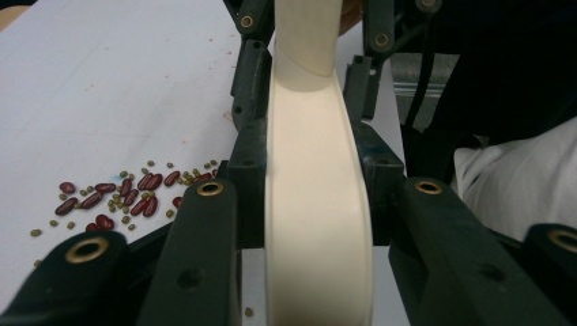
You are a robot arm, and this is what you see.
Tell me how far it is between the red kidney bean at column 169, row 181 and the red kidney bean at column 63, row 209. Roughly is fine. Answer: Roughly 79 millimetres
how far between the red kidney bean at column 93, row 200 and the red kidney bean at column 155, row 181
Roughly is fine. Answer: Roughly 47 millimetres
